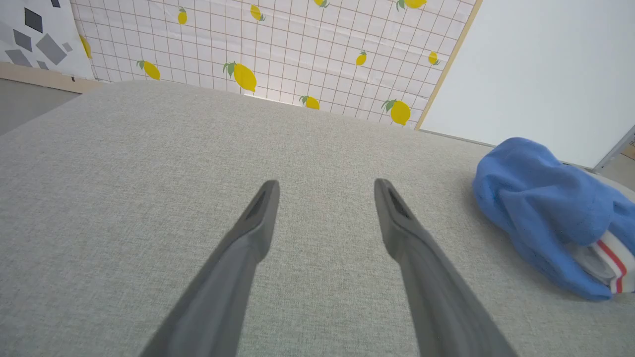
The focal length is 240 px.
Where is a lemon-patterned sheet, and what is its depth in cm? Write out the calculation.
Position in the image: (345, 57)
Edge pixels: (92, 63), (446, 63)
Size in pixels = 446 - 92 = 354 px
Actual size ≈ 118.6 cm
Distance from the camera = focal length · actual size / size in pixels = 240 · 118.6 / 354 = 80.4 cm
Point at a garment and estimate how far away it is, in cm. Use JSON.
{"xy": [563, 214], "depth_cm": 18.1}
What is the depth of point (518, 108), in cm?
100.2
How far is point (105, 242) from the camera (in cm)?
16.5
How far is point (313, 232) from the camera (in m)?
0.200
